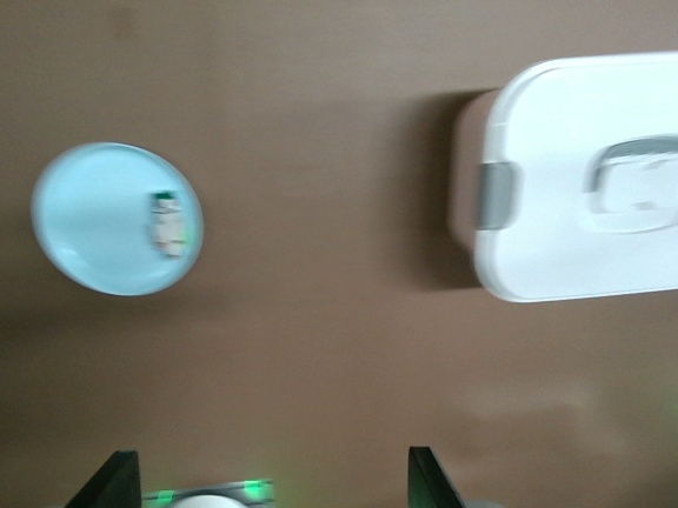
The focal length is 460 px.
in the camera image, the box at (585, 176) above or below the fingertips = above
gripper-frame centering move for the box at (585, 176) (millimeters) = right: 284 and up: 145
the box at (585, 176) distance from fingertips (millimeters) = 433
